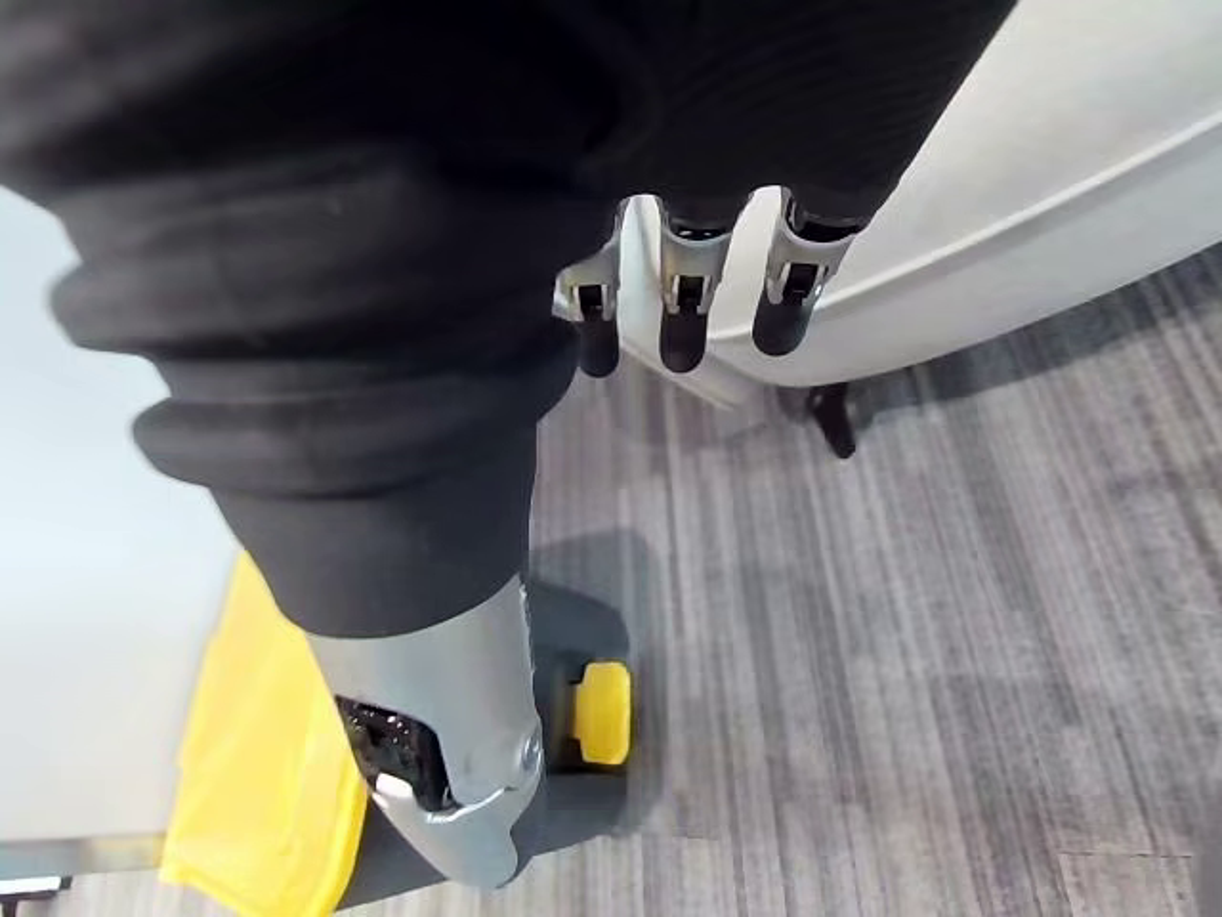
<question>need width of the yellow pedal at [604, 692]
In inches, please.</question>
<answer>3 in</answer>
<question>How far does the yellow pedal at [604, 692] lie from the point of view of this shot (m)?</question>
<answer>0.76 m</answer>
